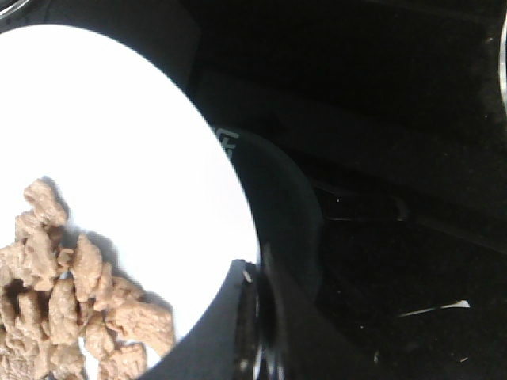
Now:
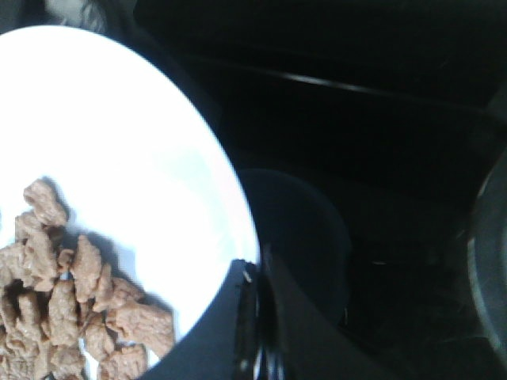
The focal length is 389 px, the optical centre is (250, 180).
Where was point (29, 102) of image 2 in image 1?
out of view
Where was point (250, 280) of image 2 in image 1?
on the gripper
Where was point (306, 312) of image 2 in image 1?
on the gripper
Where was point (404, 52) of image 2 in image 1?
out of view
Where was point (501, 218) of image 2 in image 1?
out of view
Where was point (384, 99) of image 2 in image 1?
out of view
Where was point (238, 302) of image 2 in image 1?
on the gripper
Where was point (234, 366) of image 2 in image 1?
on the gripper
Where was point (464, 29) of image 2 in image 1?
out of view
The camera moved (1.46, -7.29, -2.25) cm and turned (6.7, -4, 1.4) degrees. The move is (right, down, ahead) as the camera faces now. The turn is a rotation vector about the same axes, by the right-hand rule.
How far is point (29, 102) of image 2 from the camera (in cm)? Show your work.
In image 1: out of view, so can't triangulate
Depth ≈ 16.2 cm
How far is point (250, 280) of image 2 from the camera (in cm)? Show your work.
In image 1: it moves with the camera, so can't triangulate
Depth ≈ 9.6 cm
